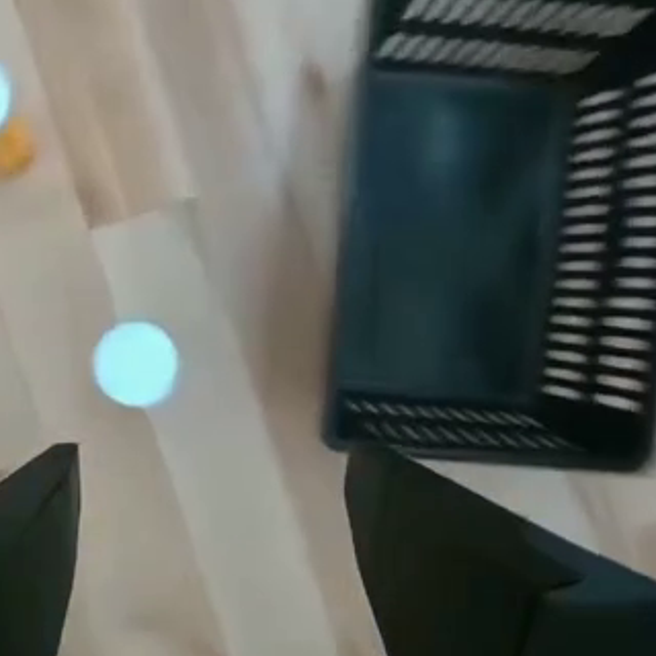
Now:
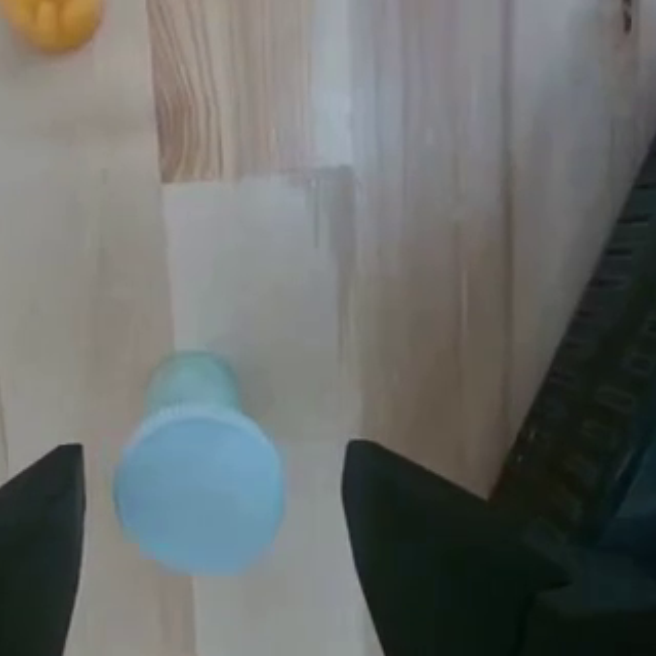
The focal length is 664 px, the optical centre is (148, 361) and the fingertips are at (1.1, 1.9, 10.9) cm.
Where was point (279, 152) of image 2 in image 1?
[151, 197]
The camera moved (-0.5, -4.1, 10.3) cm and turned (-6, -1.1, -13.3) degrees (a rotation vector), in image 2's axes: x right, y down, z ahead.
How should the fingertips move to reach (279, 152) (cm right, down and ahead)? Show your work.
Same point in image 1: (151, 197)
Lens distortion: small
With the camera's turn undone = (151, 197) rotated by (6, 1.1, 13.3) degrees = (211, 128)
Disparity in x = 211 - 279 = -68 px
Pixels from centre = 211 - 148 = 63 px
Depth = (focal length * move right - pixels from centre * move ahead) / disparity = (664 * (-0.5) - 63 * 10.3) / (-68) = (-332 - 648.9) / (-68) = -980.9 / (-68) = 14.4 cm
Right of the camera = (x - centre x) * depth / focal length = (279 - 148) * 14.4 / 664 = 2.8 cm
Down from the camera = (y - centre y) * depth / focal length = (152 - 361) * 14.4 / 664 = -4.5 cm
From the fingertips = (right, down, depth) - fingertips = (2.8, -4.5, 14.4) - (1.1, 1.9, 10.9) = (1.7, -6.4, 3.5) cm
Would closing now pinch that exact spot? no
